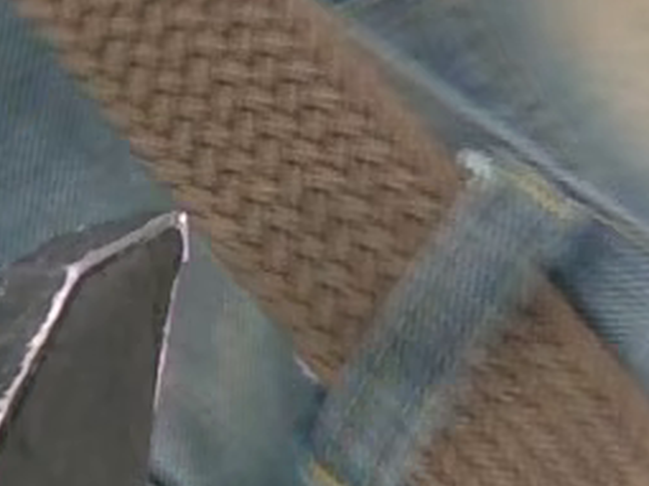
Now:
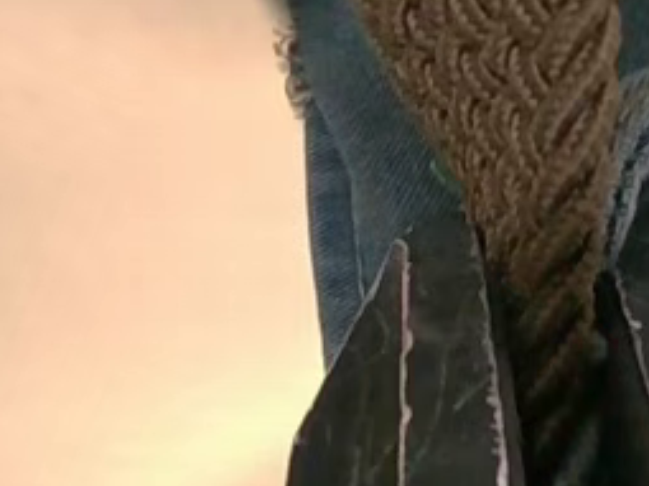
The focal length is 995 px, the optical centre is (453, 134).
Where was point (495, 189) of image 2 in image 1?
moved
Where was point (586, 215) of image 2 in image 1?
moved
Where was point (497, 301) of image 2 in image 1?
on the gripper
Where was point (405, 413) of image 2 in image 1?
on the gripper
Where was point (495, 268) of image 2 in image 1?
on the gripper
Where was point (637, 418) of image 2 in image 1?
on the gripper
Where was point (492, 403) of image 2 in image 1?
on the gripper
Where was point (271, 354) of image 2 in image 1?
out of view
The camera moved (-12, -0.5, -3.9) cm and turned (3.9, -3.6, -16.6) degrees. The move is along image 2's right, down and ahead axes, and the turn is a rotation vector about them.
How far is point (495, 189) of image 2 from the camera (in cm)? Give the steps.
Match in image 1: it moved, so can't triangulate
Estimated depth ~ 8.3 cm
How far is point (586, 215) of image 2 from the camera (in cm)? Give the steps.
Match in image 1: it moved, so can't triangulate
Estimated depth ~ 8.1 cm
